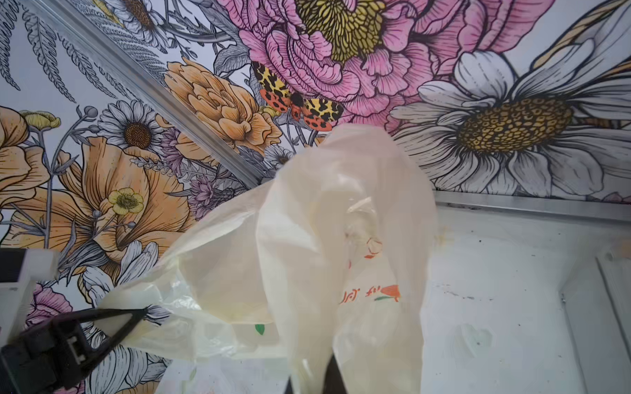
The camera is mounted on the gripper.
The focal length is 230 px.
Along the viewing direction, how far away is the spot at pixel column 505, row 125? A rough figure will do.

approximately 282 millimetres

Distance of the spot at pixel column 145, row 230 from the lens? A rough figure will do.

approximately 564 millimetres

Does the spot at pixel column 484, row 278 appear closer to the camera than the spot at pixel column 388, row 56 in this picture? (Y/N)

N

farther from camera: the spot at pixel column 460, row 327 than the spot at pixel column 399, row 26? (Y/N)

Y

How far is the spot at pixel column 506, row 80 from me, looking through this camera? A rough figure will do.

approximately 244 millimetres

How distant is the spot at pixel column 388, row 56 from the spot at pixel column 484, row 278? A rough figure will do.

approximately 301 millimetres

How much distance lies between the spot at pixel column 505, row 125 and the spot at pixel column 506, row 80, point to point? A rough figure will do.

approximately 58 millimetres

Distance from the spot at pixel column 399, row 26 to the spot at pixel column 460, row 327? A rough figure will do.

approximately 349 millimetres

